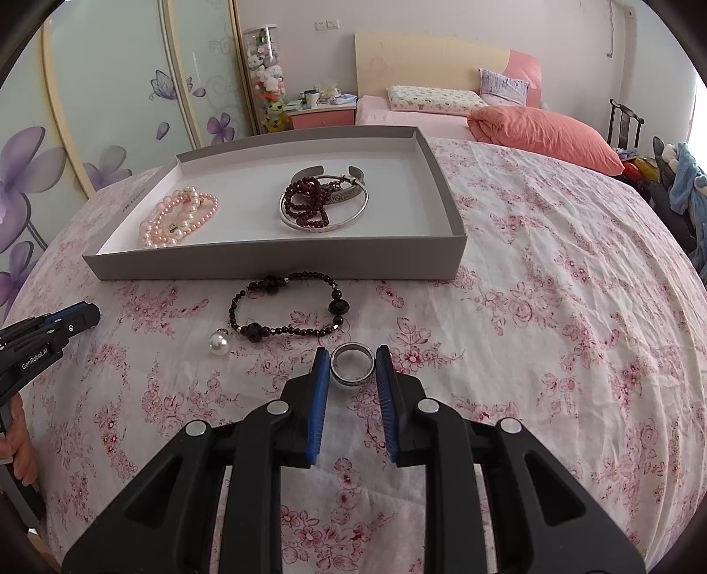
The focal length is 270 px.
point 332,497 z-depth (meters) = 0.09
depth to point 372,253 (meters) = 0.15
point 364,88 z-depth (meters) = 1.62
measured distance point 372,253 to point 332,497 (meters) = 0.12
further back: point 412,251 or point 331,101 = point 331,101
point 218,140 depth (meters) = 1.45
straight-line distance point 364,88 to point 331,101 (meters) = 0.29
camera depth of point 239,86 (meters) = 1.53
